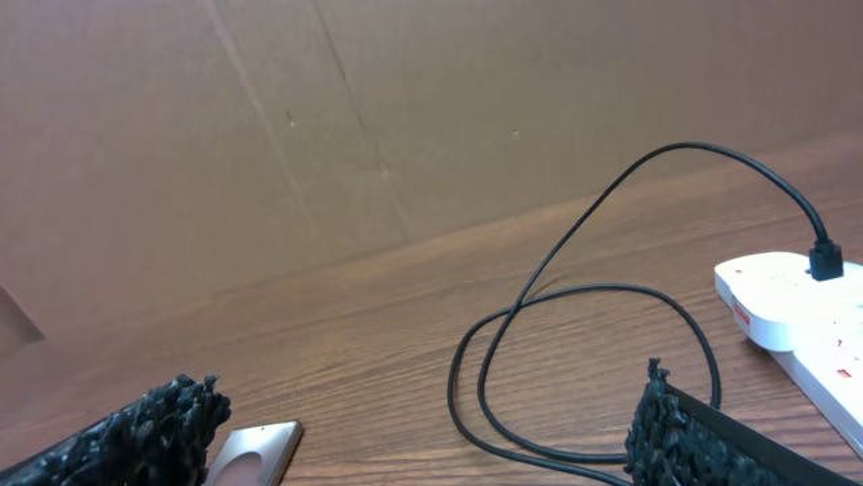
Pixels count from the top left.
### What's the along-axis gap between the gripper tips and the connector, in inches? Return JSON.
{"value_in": 6.0}

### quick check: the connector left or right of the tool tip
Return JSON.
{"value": "right"}

